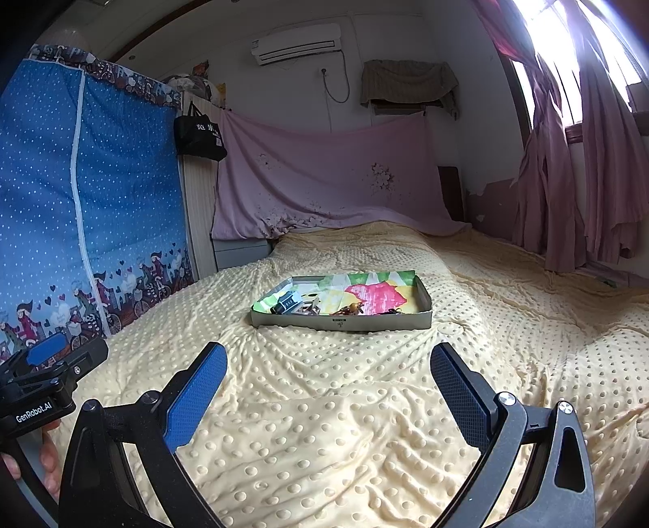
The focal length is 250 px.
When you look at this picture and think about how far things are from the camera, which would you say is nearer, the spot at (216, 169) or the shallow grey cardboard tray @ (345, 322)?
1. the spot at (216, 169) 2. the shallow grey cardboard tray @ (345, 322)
2.
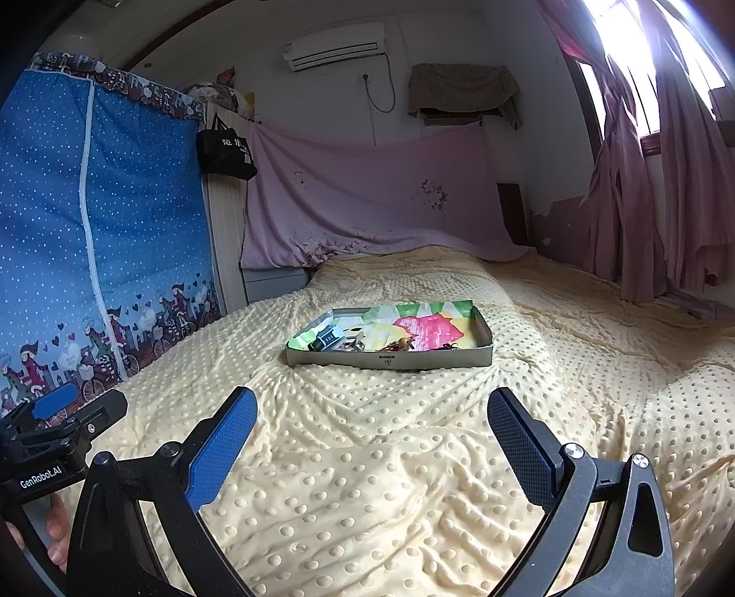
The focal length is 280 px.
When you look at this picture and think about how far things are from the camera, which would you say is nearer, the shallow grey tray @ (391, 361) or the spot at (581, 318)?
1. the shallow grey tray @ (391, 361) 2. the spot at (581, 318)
1.
